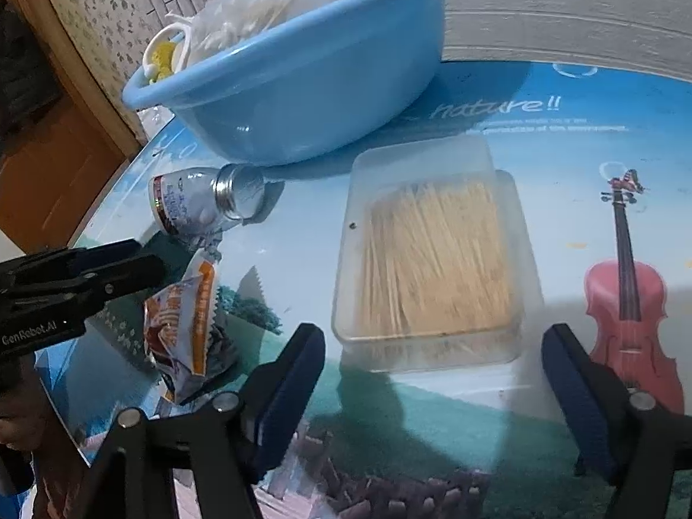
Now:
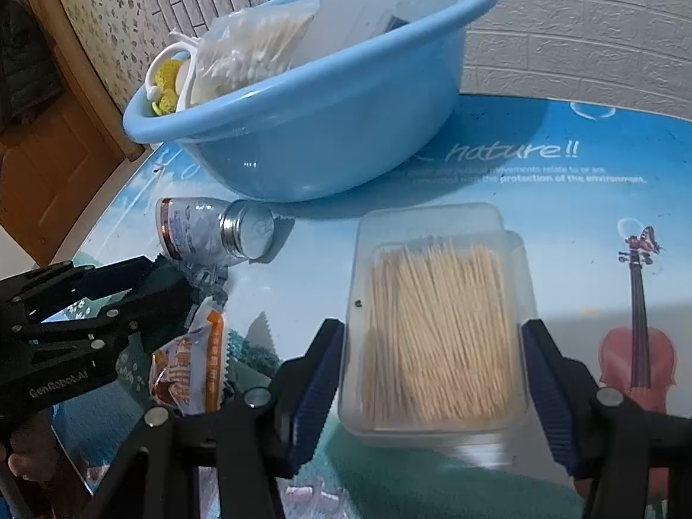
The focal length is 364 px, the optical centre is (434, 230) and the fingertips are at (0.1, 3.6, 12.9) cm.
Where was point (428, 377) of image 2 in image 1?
[427, 302]
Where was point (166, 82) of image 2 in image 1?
[163, 62]
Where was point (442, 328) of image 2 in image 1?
[436, 257]
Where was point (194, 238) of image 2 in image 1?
[189, 208]
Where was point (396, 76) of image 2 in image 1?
[378, 34]
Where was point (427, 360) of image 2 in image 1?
[424, 285]
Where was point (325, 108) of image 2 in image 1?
[311, 64]
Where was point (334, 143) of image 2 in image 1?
[321, 100]
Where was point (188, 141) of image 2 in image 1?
[183, 107]
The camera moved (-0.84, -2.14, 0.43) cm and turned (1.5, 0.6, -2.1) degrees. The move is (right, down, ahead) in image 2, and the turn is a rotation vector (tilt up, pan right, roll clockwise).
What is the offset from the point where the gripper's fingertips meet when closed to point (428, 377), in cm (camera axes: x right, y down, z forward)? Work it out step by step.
Match in image 1: (427, 302)
Lens distortion: too large to triangulate
Depth ≈ 13.1 cm
Right of the camera ≈ -0.2 cm
Down from the camera ≈ 5.6 cm
Offset = (right, down, depth) − fingertips = (-0.2, 5.6, 13.1) − (0.1, 3.6, 12.9) = (-0.3, 2.0, 0.2) cm
Would closing now pinch that exact spot? no
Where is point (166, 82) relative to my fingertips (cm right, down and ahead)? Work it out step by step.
Match in image 1: (163, 62)
Lens distortion: too large to triangulate
Depth ≈ 18.0 cm
Right of the camera ≈ -17.9 cm
Down from the camera ≈ -9.9 cm
Offset = (right, down, depth) − fingertips = (-17.9, -9.9, 18.0) − (0.1, 3.6, 12.9) = (-18.0, -13.5, 5.1) cm
Would closing now pinch that exact spot? no
